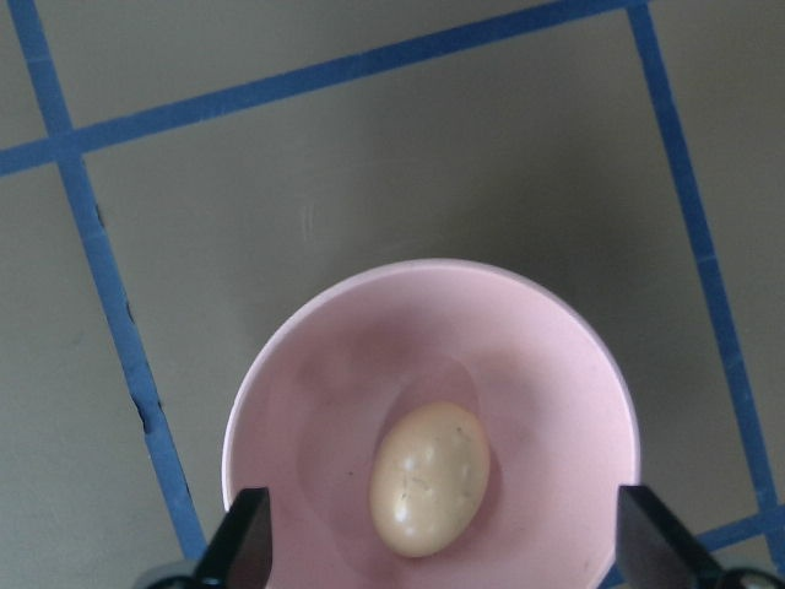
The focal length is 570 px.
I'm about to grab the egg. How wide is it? The egg: about 4.3 cm.
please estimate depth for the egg That's 20.5 cm.
